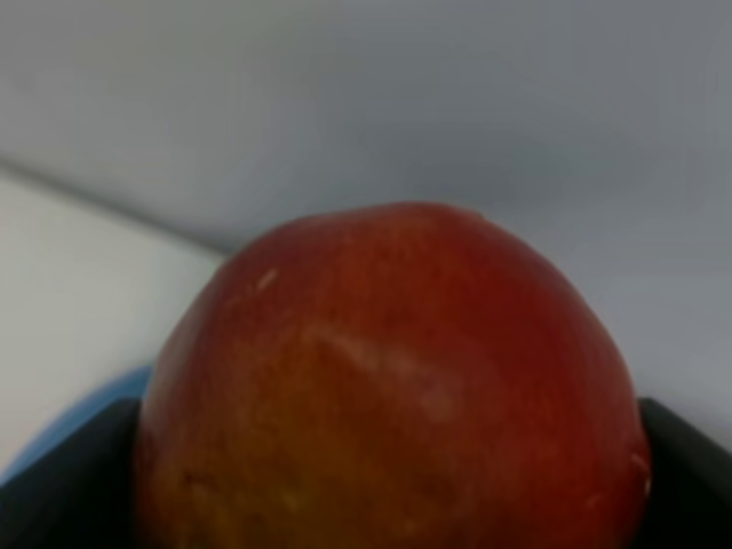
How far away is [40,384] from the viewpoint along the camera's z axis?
1.228 ft

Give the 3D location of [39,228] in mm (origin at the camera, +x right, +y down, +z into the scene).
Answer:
(-205, -30, 439)

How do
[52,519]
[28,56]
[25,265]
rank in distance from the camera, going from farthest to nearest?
[25,265]
[28,56]
[52,519]

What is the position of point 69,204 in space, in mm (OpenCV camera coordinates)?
(-191, -45, 448)

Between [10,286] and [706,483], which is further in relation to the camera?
[10,286]

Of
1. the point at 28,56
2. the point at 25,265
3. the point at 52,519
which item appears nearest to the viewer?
the point at 52,519

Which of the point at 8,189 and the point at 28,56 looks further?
the point at 8,189

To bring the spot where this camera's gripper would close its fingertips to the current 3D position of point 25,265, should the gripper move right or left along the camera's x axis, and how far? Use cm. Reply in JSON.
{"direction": "left", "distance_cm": 20.9}

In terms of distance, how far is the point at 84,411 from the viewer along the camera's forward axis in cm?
31.2

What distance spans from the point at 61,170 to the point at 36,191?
36 mm

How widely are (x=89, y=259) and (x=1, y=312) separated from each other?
56 millimetres

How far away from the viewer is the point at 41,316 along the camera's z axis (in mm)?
399

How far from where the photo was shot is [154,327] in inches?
15.20

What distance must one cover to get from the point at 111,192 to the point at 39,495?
0.367 m

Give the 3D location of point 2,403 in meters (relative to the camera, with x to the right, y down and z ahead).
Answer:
(-0.193, 0.067, 0.371)

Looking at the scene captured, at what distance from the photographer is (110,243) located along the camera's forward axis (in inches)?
16.71

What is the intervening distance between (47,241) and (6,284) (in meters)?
0.035

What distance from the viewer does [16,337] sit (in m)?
0.393

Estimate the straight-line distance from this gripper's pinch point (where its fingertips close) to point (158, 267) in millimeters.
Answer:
317

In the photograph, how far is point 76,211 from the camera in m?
0.444

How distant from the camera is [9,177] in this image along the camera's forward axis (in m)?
0.468

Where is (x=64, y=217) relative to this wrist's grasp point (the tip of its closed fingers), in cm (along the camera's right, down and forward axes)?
(-19.3, -6.6, 32.1)

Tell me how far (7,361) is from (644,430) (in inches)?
14.47

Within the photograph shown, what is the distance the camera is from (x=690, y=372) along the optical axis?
32.0 cm

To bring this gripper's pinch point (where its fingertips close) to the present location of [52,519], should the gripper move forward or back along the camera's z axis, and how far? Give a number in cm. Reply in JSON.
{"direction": "back", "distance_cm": 3.7}

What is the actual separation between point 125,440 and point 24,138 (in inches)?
14.49

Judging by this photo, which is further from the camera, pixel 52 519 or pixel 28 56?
pixel 28 56
